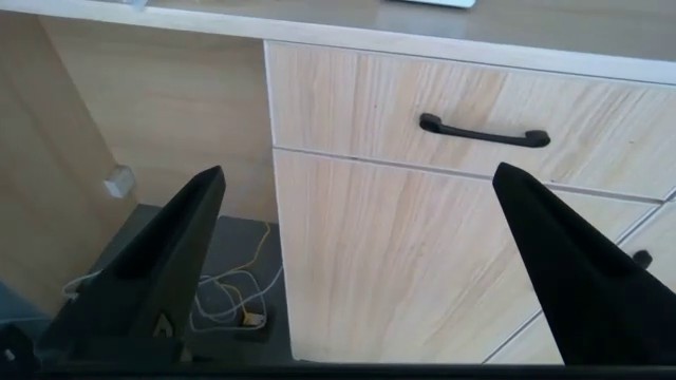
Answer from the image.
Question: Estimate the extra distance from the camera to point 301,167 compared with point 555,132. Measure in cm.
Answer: ~9.0 centimetres

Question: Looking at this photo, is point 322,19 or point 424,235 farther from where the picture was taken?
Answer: Point 424,235

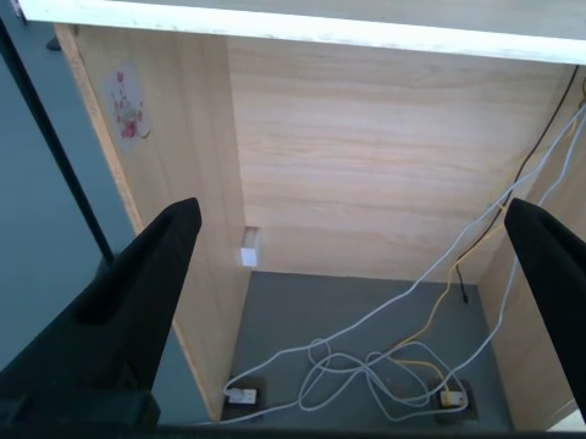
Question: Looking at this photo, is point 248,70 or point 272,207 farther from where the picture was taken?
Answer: Point 272,207

